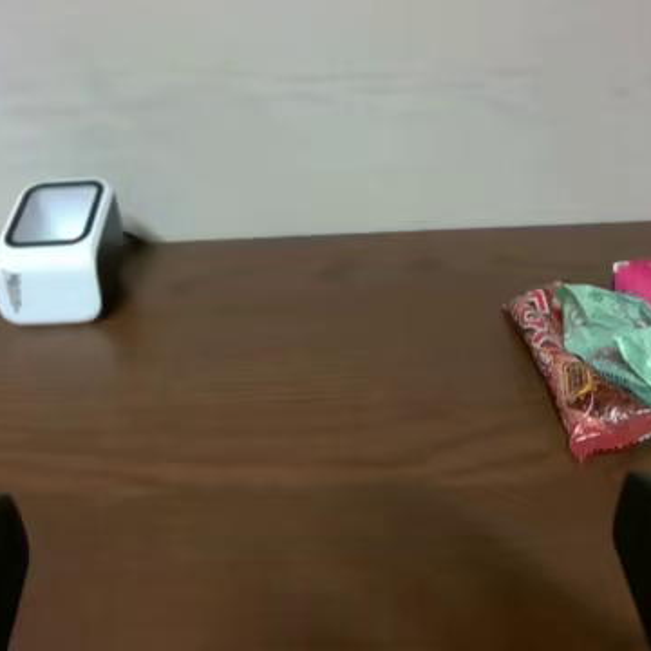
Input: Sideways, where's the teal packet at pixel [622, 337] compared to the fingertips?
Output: 18.6 centimetres to the right, roughly.
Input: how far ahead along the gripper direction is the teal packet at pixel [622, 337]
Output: Approx. 24.1 centimetres.
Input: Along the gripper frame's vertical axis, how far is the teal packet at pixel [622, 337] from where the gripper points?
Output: Move 8.0 centimetres down.
